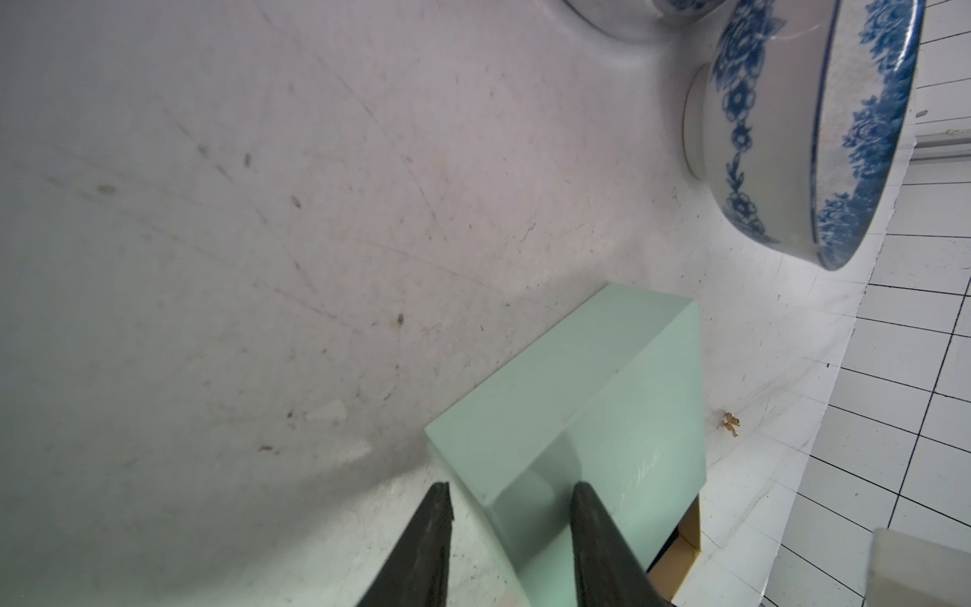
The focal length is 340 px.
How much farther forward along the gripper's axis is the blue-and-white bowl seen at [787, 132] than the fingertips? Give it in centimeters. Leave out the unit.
4.6
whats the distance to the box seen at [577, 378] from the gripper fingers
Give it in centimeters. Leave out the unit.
3.9
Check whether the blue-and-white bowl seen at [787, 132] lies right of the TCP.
Yes
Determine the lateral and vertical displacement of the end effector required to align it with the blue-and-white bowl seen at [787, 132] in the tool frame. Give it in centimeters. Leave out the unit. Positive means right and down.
(8.5, -8.5)
